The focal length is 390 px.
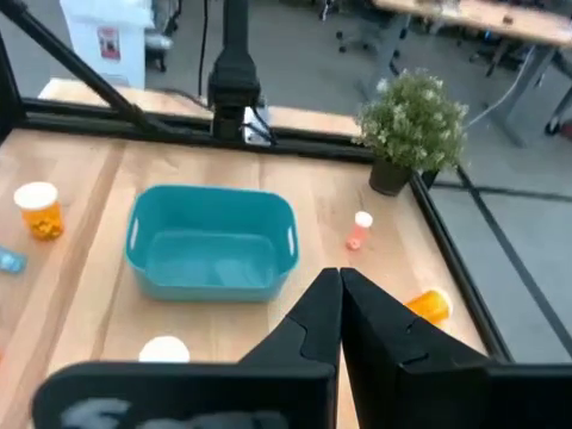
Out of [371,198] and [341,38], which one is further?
[341,38]

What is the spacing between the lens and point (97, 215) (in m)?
0.563

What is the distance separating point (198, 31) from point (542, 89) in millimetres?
3272

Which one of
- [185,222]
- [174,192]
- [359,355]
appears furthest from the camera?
[185,222]

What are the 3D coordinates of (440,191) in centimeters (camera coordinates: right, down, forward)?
(90.6, -13.7, 223.1)

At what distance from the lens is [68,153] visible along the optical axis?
647mm

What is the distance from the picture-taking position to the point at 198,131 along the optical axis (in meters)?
0.730

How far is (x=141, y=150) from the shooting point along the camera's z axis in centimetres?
68.4

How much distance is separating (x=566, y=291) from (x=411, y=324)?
225.0 centimetres

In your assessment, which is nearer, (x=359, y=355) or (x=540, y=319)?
(x=359, y=355)

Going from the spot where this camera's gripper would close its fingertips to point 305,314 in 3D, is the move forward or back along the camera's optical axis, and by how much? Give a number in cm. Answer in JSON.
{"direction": "back", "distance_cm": 3.3}

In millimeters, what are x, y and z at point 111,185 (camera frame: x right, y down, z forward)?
(-272, -46, 611)

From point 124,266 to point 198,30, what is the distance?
3121 millimetres

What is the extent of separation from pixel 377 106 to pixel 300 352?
2.021 ft

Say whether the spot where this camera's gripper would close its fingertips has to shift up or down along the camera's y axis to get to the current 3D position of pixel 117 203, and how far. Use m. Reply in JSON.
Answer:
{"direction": "up", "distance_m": 0.036}

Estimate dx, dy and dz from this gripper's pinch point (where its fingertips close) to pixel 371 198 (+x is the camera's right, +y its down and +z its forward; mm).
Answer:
(143, -49, 597)

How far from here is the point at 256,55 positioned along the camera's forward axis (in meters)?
3.053

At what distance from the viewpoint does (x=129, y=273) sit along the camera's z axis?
50.5cm

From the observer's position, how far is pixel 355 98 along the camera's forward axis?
282.2 centimetres

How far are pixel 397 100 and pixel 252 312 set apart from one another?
15.29 inches

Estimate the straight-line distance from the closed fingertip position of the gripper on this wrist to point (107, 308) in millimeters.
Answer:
432

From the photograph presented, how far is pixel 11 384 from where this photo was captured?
39.0cm

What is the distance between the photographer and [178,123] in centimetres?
73.6

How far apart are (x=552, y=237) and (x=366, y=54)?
2261mm

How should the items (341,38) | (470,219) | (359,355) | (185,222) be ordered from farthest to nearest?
1. (341,38)
2. (470,219)
3. (185,222)
4. (359,355)

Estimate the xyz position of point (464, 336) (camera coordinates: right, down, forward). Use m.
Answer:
(0.247, 0.169, 0.523)

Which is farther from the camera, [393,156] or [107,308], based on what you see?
[393,156]
